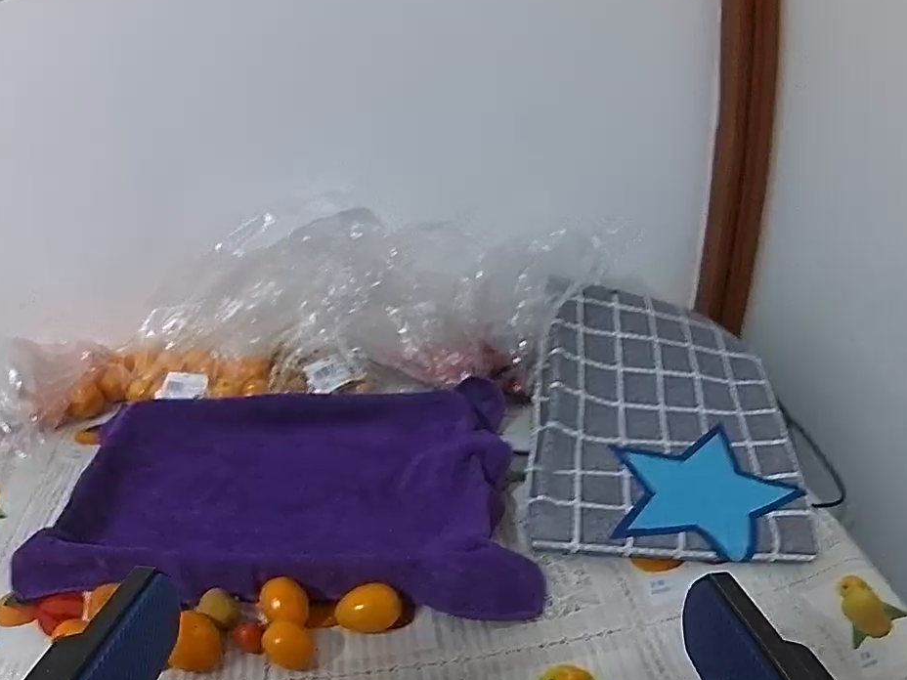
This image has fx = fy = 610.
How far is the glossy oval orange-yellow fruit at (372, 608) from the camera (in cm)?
39.1
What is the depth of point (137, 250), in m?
0.621
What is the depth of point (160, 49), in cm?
51.0
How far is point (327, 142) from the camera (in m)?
0.595
